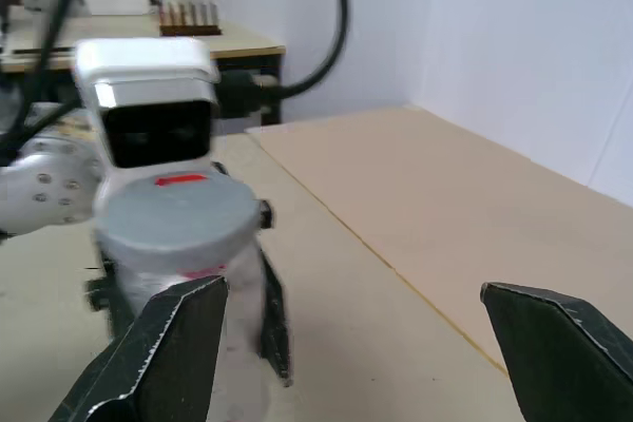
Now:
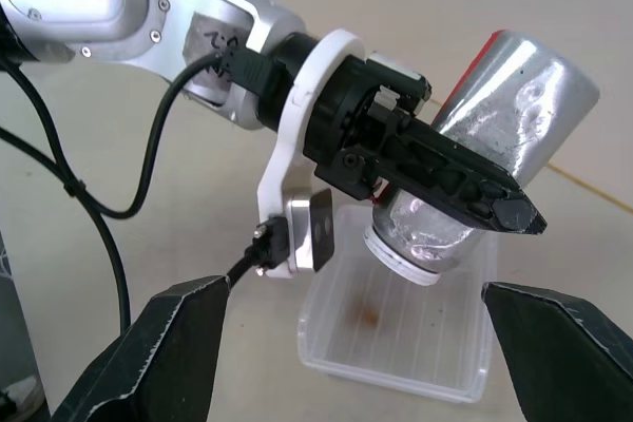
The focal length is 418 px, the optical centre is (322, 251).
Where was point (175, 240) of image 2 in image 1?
hidden
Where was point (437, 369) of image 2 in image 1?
out of view
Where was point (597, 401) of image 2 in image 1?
on the gripper
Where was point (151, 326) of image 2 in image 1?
on the gripper
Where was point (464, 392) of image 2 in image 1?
out of view
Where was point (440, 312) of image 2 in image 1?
out of view
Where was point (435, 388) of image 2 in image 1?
out of view
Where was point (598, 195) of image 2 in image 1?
out of view
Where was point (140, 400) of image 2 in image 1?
on the gripper
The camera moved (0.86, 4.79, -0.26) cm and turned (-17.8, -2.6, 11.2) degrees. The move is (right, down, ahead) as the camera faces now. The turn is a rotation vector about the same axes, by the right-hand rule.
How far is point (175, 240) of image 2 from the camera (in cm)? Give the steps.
In image 1: hidden, so can't triangulate
Estimated depth ≈ 32.9 cm
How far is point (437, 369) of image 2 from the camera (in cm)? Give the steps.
In image 1: out of view, so can't triangulate
Estimated depth ≈ 24.6 cm
